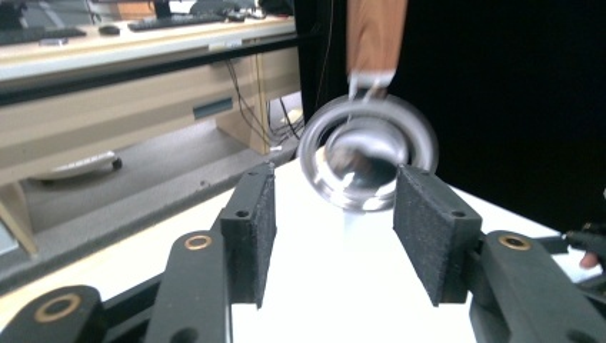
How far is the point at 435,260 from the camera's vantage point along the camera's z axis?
0.080 meters

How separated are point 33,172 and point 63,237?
343mm

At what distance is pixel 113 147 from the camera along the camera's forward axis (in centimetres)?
135.4

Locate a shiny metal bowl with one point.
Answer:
(368, 159)

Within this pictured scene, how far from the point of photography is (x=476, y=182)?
120.4cm

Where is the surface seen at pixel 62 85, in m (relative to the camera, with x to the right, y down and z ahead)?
(-0.674, -0.243, 0.860)

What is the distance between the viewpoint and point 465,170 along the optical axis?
1224 millimetres

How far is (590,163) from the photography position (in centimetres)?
91.8

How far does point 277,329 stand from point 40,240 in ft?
5.047

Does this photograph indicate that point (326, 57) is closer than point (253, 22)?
Yes

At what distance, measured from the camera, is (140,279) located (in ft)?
1.314

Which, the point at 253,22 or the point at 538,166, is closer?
the point at 538,166

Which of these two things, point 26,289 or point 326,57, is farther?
point 326,57

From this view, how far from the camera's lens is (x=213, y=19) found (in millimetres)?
1594

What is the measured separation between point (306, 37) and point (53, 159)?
3.787ft

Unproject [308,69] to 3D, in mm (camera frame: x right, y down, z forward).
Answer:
(23, -499, 1509)

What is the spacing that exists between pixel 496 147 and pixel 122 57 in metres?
1.433

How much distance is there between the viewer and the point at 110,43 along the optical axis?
1.196 m
